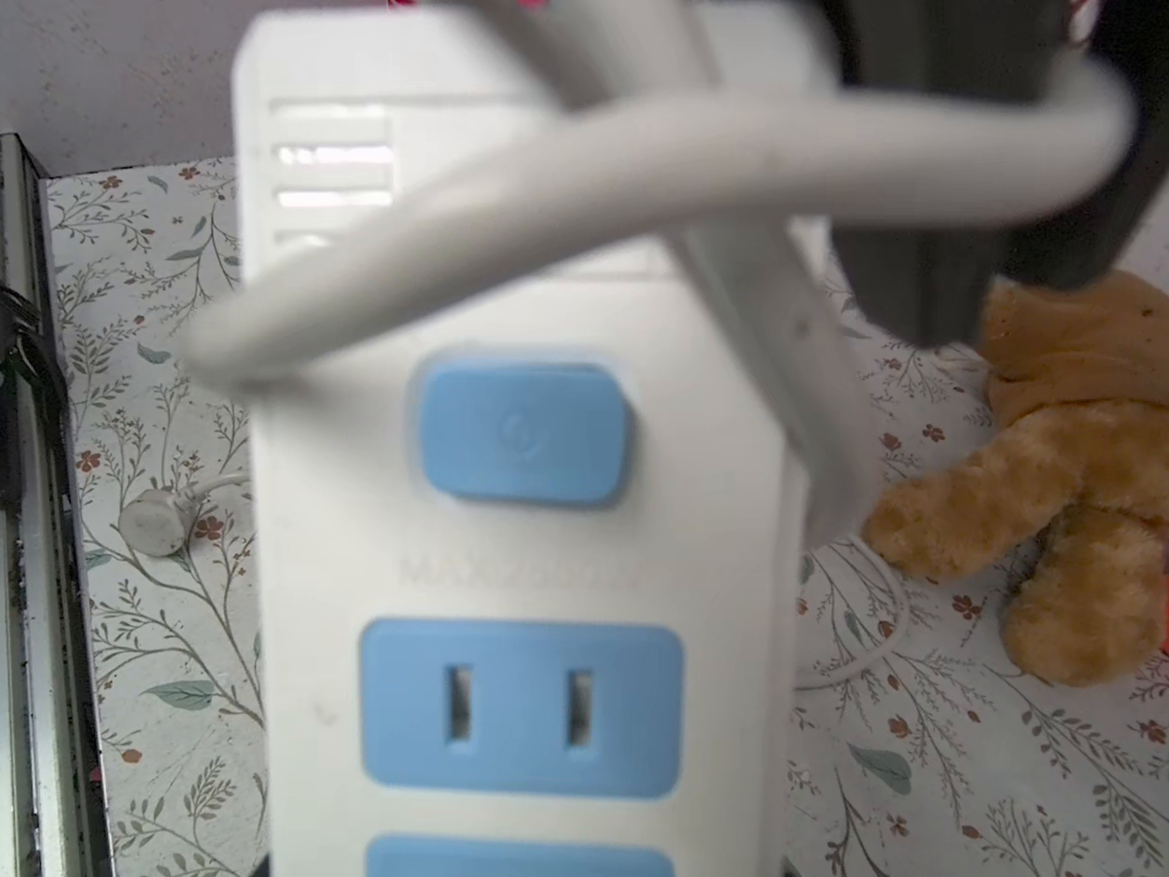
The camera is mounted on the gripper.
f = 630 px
How far back from the lens is the power strip? Answer: 2.5in.
How far does the blue button at [523, 426] extend at its longest? Answer: 0.8in.
